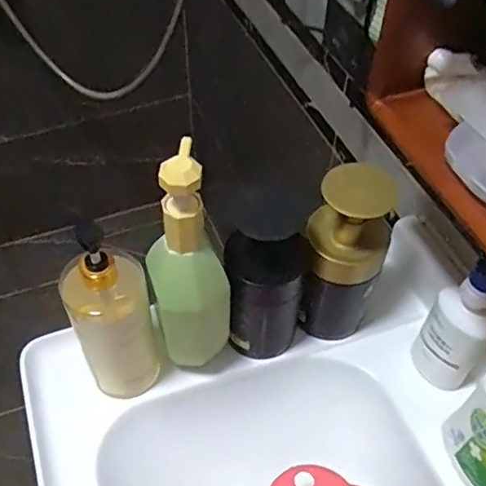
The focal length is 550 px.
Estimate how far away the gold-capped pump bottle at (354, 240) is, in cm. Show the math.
Endpoints: (360, 162), (329, 340)
True span ≈ 18.5 cm
Span in pixels = √((360 - 329)² + (340 - 162)²) = 181 px
Distance from the camera = focal length · true span / span in pixels = 550 · 18.5 / 181 = 56.2 cm
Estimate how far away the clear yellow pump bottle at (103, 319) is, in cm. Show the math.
Endpoints: (78, 219), (137, 396)
True span ≈ 18.2 cm
Span in pixels = √((137 - 78)² + (396 - 219)²) = 187 px
Distance from the camera = focal length · true span / span in pixels = 550 · 18.2 / 187 = 53.5 cm
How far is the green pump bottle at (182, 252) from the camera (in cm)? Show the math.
Endpoints: (162, 162), (208, 361)
True span ≈ 18.9 cm
Span in pixels = √((208 - 162)² + (361 - 162)²) = 204 px
Distance from the camera = focal length · true span / span in pixels = 550 · 18.9 / 204 = 51.0 cm
